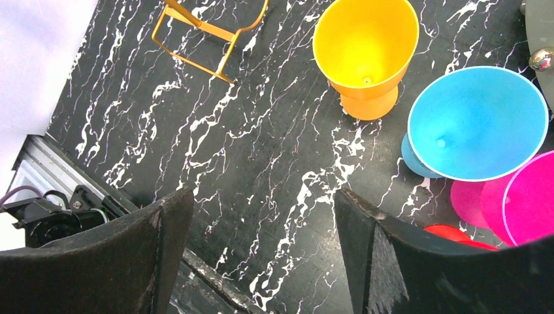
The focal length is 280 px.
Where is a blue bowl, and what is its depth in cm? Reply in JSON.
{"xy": [477, 119], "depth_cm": 25.8}
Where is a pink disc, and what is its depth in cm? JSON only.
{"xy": [464, 192], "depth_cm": 33.5}
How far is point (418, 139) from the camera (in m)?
0.26
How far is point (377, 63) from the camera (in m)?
0.31
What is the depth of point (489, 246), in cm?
32.1
